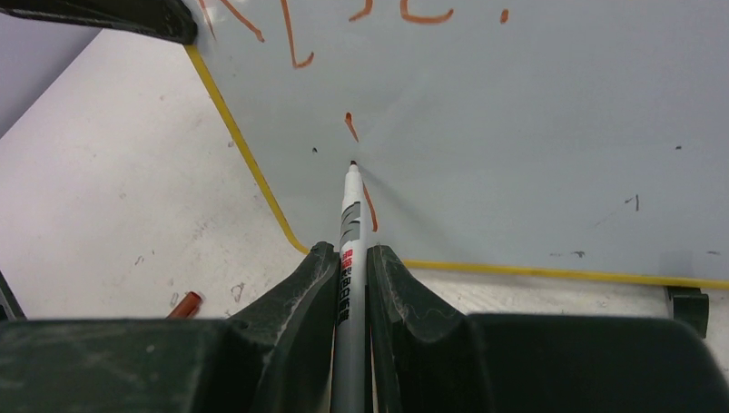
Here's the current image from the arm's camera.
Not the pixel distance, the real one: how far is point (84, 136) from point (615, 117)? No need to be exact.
52 centimeters
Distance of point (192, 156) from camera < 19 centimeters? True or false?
false
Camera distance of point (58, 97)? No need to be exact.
51 centimeters
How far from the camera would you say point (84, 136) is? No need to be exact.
45 centimeters
